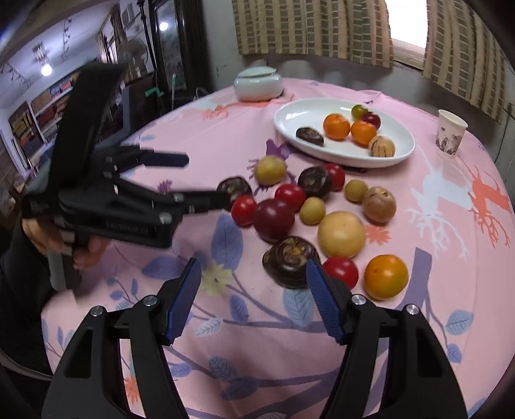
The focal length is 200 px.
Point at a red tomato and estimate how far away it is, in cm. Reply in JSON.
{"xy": [340, 268], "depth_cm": 13.8}
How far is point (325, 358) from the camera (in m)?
0.111
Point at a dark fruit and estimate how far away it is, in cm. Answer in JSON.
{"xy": [285, 261], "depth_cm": 15.0}
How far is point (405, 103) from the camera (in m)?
0.410
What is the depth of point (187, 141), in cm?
35.7
